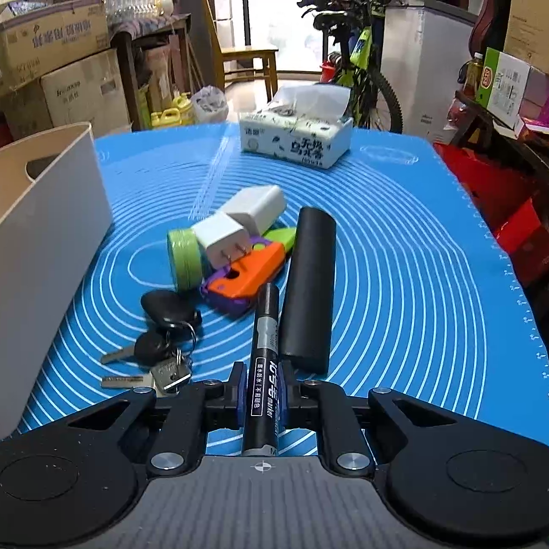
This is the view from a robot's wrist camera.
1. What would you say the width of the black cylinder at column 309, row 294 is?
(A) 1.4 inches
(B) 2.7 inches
(A)
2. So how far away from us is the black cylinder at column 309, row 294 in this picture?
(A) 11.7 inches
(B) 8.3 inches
(B)
